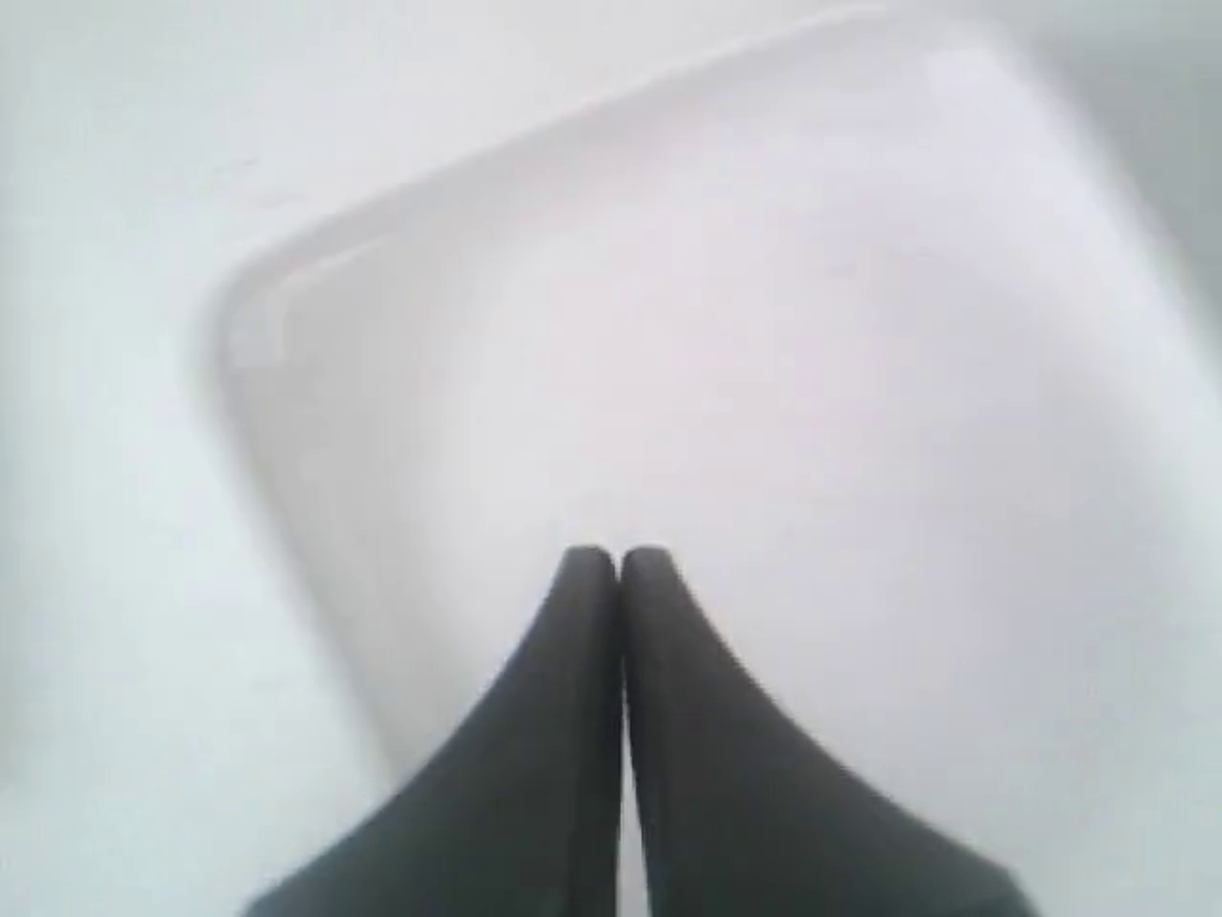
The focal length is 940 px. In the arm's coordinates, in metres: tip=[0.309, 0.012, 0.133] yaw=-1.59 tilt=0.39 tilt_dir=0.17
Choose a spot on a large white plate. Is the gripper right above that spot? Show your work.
Large white plate: pixel (816, 316)
Going straight down, the gripper lands at: (634, 555)
Error right in the picture ≈ 0.048 m
Error up in the picture ≈ 0.065 m
Picture right, in the arm's axes = (cos(yaw), sin(yaw)) = (cos(-1.59), sin(-1.59)) = (-0.019, -1.000)
Picture up, in the arm's axes = (-sin(yaw), cos(yaw)) = (1.000, -0.019)
Move = error right * picture right + error up * picture up = 0.048 * (-0.019, -1.000) + 0.065 * (1.000, -0.019) = (0.064, -0.049) m
Target = tip + move = (0.309, 0.012) + (0.064, -0.049) = (0.373, -0.037) m
Length of the move = sqrt(0.064^2 + (-0.049)^2) = 0.081 m
Lined up (within 0.02 m)? 0.081 >= 0.02, so no
